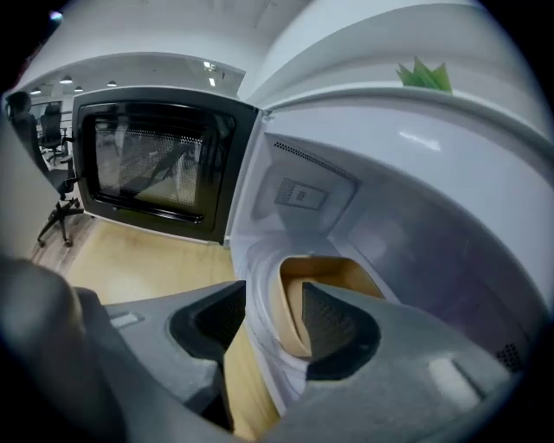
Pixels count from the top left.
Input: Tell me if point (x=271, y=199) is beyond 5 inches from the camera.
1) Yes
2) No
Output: 1)
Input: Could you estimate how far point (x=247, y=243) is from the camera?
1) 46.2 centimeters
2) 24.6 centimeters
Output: 2)
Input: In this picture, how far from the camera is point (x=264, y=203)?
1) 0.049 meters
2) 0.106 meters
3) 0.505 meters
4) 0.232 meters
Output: 4)
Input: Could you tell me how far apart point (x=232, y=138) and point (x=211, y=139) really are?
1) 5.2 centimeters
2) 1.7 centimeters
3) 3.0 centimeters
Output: 3)
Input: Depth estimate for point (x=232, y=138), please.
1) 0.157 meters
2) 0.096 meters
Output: 1)
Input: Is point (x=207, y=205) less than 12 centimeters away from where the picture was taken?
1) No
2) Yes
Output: 1)
